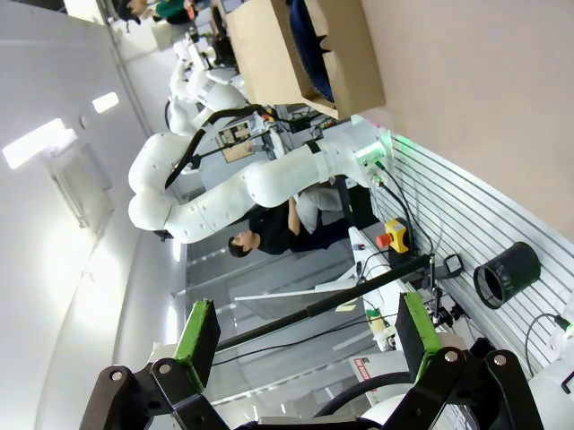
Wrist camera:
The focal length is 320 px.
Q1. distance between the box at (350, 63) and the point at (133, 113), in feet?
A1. 18.4 ft

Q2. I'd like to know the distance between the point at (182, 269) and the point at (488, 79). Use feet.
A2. 16.0 ft

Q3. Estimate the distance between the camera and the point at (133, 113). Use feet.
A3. 16.5 ft

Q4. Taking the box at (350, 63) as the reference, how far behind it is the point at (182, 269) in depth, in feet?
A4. 14.0 ft

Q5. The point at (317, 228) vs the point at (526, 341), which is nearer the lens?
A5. the point at (526, 341)

